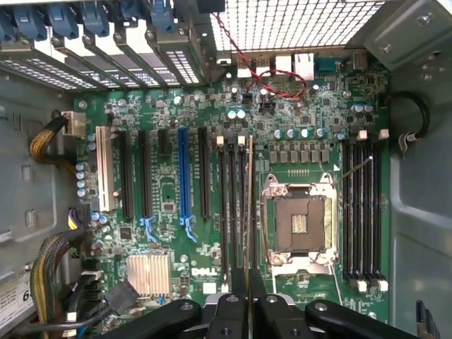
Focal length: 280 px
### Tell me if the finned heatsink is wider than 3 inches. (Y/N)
N

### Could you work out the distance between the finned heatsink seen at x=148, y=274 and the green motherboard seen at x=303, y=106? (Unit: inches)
9.3

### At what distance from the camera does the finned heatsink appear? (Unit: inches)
11.5

